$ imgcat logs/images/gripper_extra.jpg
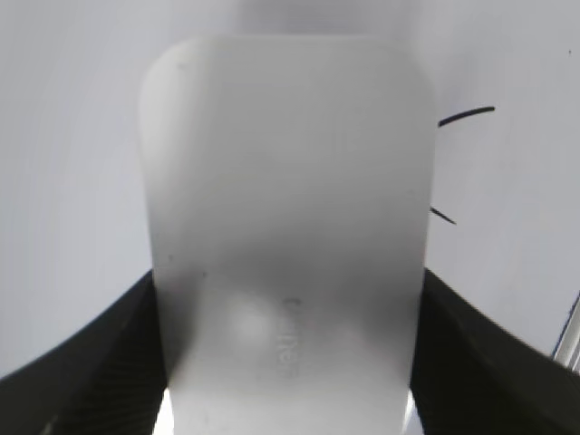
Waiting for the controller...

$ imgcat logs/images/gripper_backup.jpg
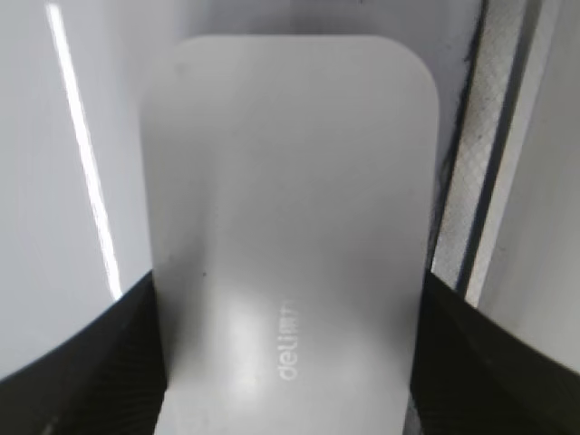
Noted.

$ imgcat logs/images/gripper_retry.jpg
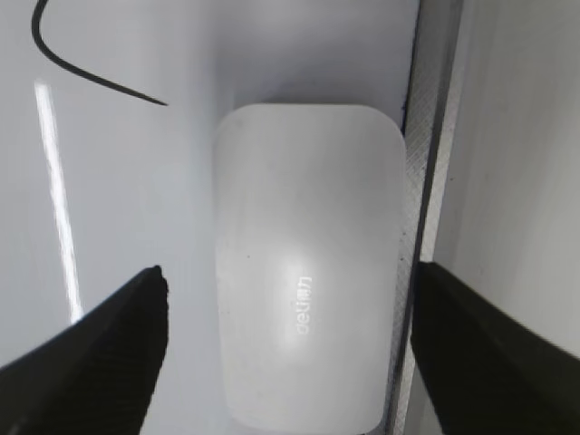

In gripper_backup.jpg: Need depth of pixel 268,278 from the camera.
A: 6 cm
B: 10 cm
B
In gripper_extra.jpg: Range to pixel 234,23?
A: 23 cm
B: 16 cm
A
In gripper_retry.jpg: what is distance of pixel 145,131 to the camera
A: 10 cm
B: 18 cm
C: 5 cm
B
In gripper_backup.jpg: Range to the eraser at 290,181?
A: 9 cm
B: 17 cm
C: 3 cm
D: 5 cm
A
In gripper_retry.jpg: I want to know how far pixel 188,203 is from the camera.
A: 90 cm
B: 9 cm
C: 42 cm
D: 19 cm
D
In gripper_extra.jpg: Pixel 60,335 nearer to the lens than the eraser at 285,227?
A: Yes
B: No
B
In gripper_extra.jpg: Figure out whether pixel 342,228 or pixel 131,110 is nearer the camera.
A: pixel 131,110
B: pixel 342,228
B
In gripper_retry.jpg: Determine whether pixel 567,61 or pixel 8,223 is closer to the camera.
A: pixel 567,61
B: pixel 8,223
A
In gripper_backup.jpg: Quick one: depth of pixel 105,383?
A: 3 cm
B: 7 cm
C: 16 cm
B
